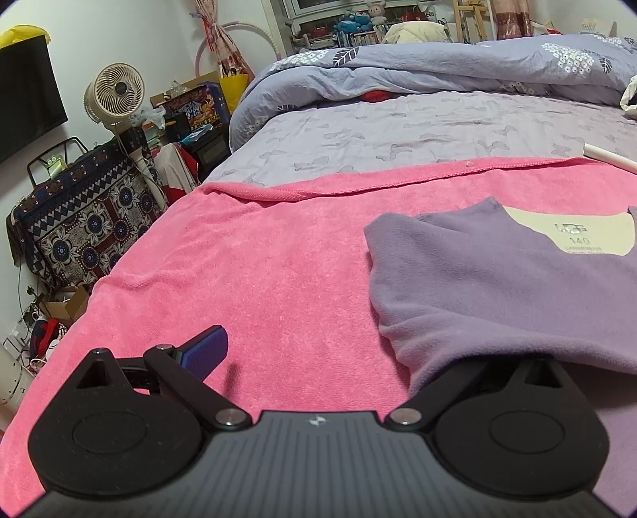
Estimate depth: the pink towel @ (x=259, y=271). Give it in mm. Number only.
229

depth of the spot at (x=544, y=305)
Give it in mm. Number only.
129

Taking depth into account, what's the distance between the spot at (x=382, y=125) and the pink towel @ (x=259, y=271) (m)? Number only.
0.409

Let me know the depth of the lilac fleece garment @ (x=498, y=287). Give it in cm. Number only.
14.3

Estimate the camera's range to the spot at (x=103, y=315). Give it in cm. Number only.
20.8

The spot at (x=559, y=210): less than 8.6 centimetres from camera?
Nope

